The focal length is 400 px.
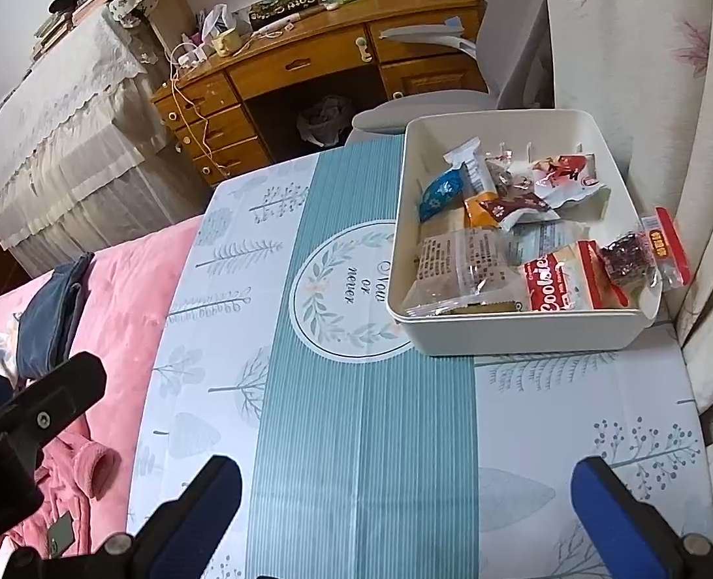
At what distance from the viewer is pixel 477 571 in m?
0.27

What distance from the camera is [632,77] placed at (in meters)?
0.37

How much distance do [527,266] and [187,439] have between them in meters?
0.43

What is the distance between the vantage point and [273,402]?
42.6 centimetres

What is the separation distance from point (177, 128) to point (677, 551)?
1.69 metres

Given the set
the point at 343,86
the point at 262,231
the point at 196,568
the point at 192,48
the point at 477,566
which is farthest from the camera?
the point at 343,86

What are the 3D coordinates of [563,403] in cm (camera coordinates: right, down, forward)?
(19.2, 10.4, 32.6)

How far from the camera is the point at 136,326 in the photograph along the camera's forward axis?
31.50 inches

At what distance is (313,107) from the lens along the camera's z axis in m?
1.72

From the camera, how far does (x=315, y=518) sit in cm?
33.8

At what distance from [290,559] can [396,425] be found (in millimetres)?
174

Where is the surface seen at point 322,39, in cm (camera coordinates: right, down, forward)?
(-13.2, -79.9, 109.0)

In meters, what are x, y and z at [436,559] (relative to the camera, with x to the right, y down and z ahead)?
(0.064, 0.232, 0.283)

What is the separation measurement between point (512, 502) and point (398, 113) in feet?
2.03

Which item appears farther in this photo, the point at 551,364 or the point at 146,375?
the point at 146,375

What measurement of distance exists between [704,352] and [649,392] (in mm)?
70

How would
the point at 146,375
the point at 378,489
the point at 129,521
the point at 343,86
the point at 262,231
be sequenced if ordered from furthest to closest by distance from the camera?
the point at 343,86, the point at 146,375, the point at 262,231, the point at 129,521, the point at 378,489

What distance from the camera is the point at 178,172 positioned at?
5.115 ft

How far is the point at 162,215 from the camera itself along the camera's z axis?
162.3cm

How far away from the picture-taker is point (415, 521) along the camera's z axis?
30.8 centimetres

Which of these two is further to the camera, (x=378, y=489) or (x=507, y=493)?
(x=378, y=489)

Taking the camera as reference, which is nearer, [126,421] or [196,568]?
[196,568]

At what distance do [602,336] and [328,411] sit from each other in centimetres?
28.1
